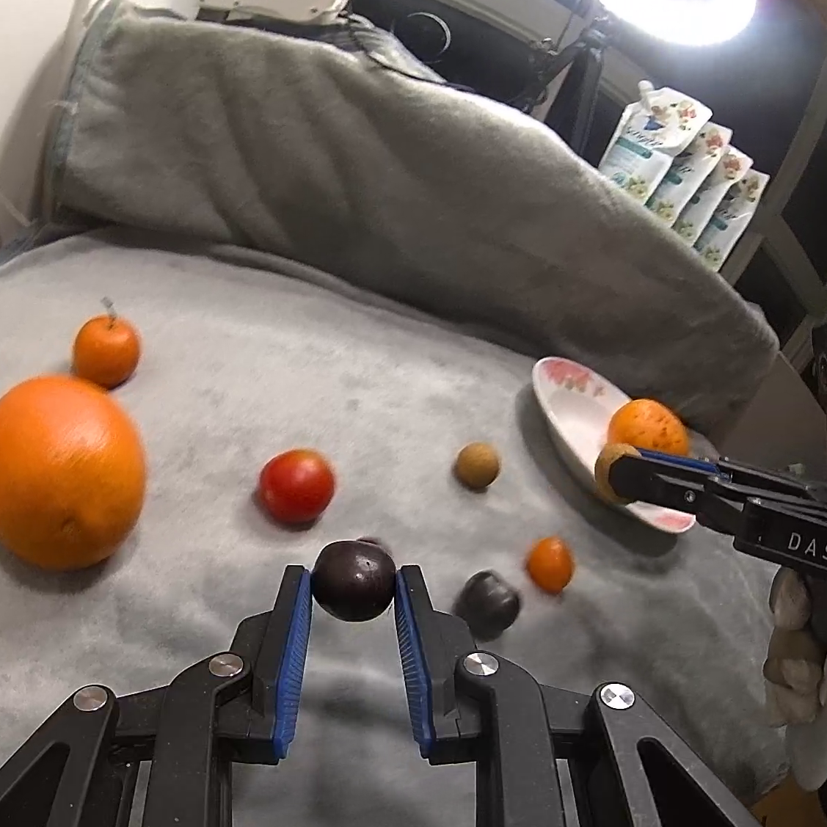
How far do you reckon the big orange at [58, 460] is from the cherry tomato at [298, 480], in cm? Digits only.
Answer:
9.6
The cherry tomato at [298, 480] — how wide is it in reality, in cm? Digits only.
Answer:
3.2
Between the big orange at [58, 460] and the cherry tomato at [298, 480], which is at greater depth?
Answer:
cherry tomato
